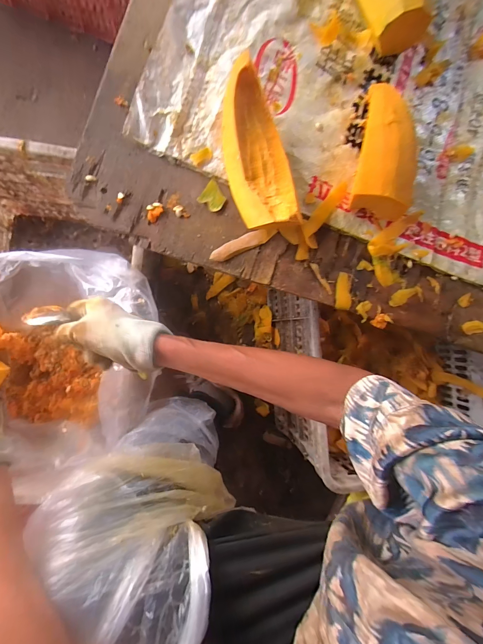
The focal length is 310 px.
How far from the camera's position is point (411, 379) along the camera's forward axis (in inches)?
25.71

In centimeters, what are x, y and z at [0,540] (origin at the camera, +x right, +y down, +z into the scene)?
(-21.6, 19.5, 27.4)

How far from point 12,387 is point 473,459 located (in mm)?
766

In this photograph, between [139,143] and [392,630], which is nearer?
[392,630]

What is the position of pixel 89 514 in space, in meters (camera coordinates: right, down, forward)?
(-0.153, 0.194, 0.309)

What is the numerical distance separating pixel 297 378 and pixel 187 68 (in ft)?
1.451

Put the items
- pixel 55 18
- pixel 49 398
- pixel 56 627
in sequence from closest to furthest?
pixel 56 627 < pixel 49 398 < pixel 55 18

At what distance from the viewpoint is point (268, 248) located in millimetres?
440

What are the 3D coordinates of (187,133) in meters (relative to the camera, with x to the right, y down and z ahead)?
(-0.074, -0.260, 0.422)

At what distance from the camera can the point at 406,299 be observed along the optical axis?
0.476 metres

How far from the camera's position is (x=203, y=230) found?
0.420 meters

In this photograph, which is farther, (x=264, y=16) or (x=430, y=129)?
(x=430, y=129)

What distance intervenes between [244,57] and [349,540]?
0.544m

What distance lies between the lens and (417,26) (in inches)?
17.31

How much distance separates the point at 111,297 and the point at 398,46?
22.80 inches

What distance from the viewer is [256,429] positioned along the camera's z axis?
78.2cm

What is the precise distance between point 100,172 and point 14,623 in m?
0.467

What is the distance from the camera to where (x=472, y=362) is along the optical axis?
0.612 metres

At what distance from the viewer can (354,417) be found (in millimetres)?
289

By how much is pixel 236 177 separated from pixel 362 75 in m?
0.284

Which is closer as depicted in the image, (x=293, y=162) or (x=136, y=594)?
(x=136, y=594)

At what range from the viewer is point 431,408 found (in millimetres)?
248

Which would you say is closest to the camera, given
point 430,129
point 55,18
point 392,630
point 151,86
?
point 392,630
